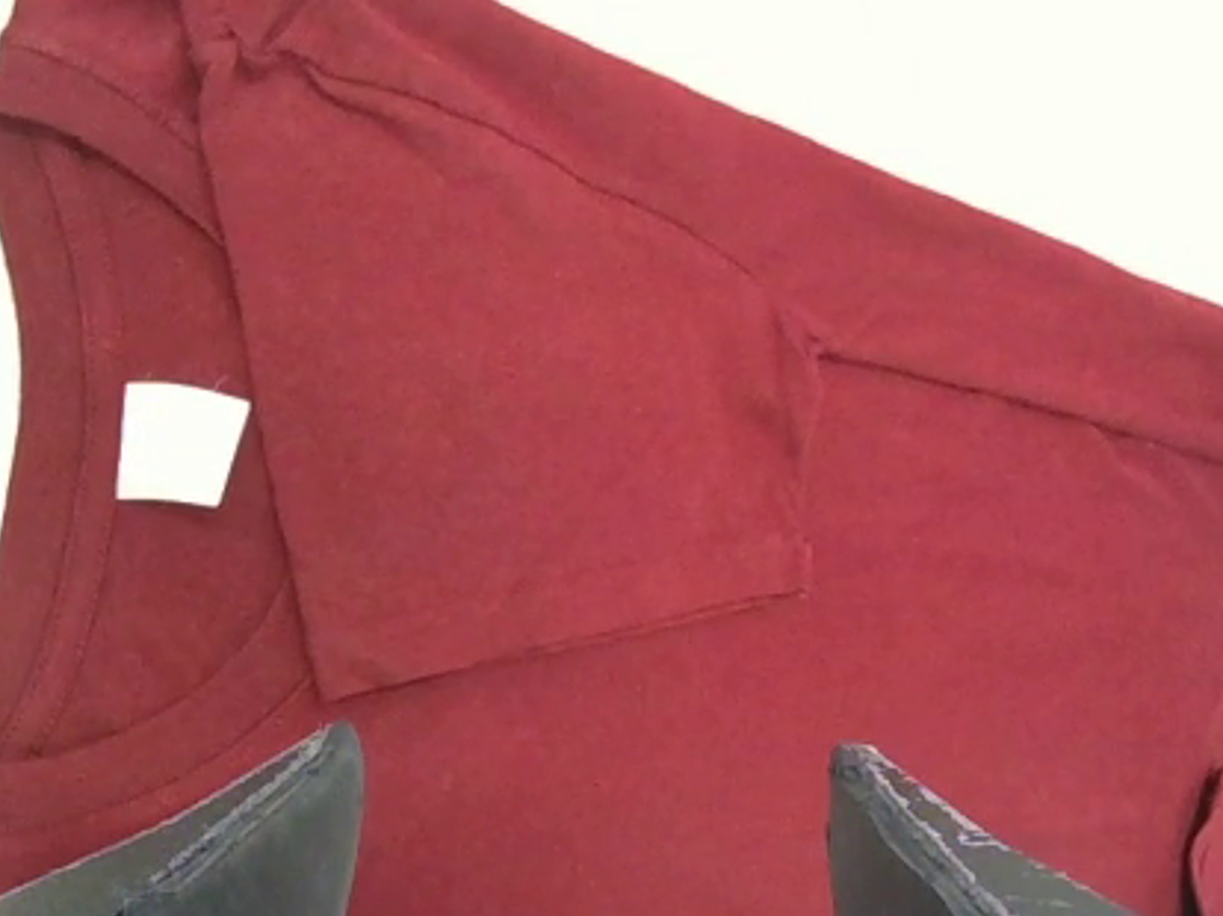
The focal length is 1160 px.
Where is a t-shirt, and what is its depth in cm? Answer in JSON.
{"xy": [689, 456], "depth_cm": 39.9}
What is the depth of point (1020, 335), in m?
0.500
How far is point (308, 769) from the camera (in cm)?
13.0
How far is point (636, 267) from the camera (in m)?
0.390
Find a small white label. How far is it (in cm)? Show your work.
Pixel: (178, 426)
Opposite edges: (123, 439), (238, 449)
Apparent size = sqrt((238 - 123)^2 + (449 - 439)^2) = 115 px
Physical size ≈ 2.8 cm
Depth = focal length * physical size / apparent size = 1160 * 2.8 / 115 = 28.2 cm
